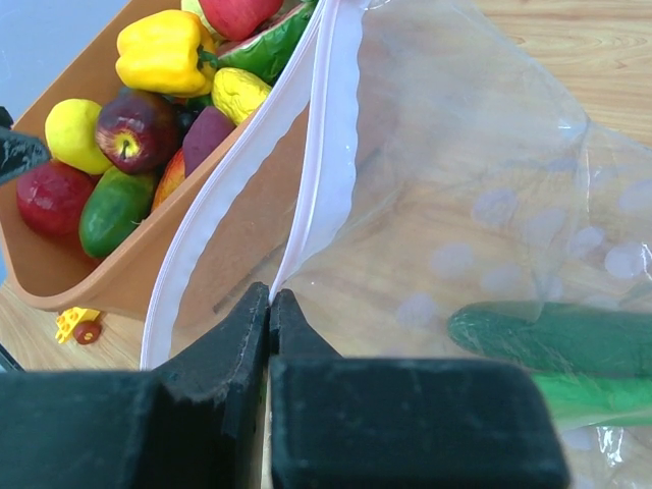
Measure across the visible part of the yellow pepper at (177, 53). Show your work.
True size ≈ 9.0 cm
Edge pixels: (117, 49), (215, 56)
Size in the image = √((215 − 117)² + (56 − 49)²) = 98 px
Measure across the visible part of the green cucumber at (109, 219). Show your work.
True size ≈ 8.5 cm
Edge pixels: (89, 254), (136, 175)
Size in the image = √((136 − 89)² + (254 − 175)²) = 92 px
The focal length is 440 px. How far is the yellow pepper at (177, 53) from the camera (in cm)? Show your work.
Depth = focal length × true size / size in the image = 440 × 9.0 / 98 = 40.4 cm
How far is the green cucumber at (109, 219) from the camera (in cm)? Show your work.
Depth = focal length × true size / size in the image = 440 × 8.5 / 92 = 40.7 cm
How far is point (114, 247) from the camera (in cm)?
39.8
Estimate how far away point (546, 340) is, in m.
0.292
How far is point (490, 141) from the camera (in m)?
0.371
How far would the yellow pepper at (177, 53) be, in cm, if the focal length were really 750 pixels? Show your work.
Depth = focal length × true size / size in the image = 750 × 9.0 / 98 = 68.9 cm
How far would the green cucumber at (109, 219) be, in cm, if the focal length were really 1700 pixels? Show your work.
Depth = focal length × true size / size in the image = 1700 × 8.5 / 92 = 157.1 cm
